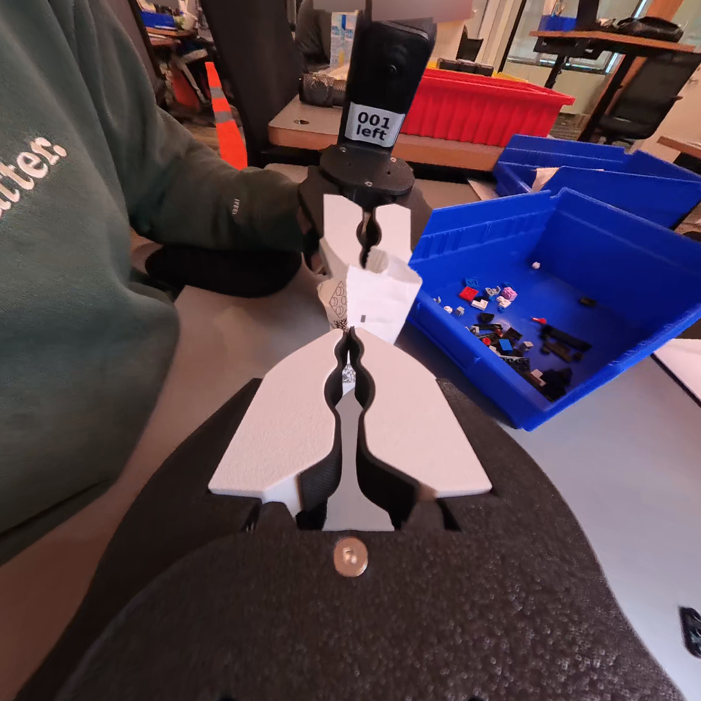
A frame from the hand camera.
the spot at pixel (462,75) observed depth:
0.783 m.
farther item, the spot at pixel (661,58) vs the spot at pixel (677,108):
The spot at pixel (677,108).
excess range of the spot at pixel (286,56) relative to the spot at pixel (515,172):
0.383 m.
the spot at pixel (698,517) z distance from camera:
0.218 m.
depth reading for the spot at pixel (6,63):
0.155 m.
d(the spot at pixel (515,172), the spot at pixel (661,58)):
4.037 m.
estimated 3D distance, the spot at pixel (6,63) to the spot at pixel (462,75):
0.980 m.
